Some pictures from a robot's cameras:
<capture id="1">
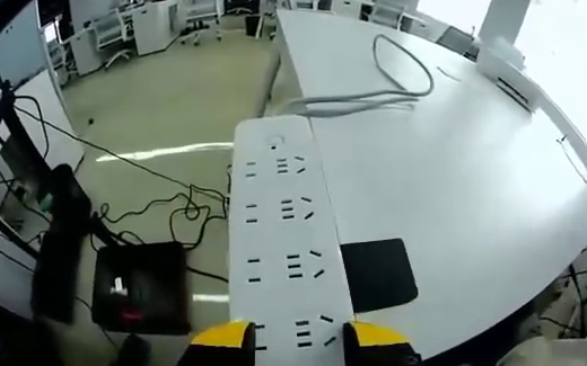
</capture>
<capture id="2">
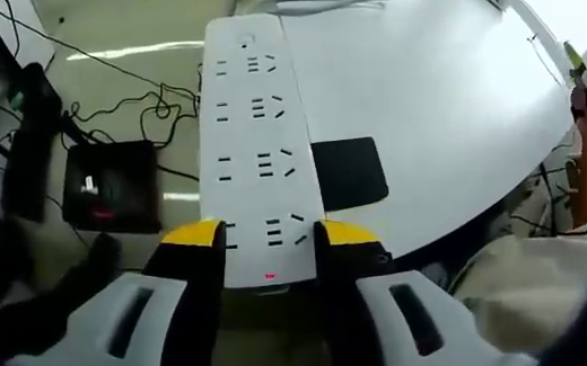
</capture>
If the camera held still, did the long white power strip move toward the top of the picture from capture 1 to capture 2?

Yes

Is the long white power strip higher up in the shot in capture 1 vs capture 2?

No

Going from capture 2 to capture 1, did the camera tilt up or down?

Up

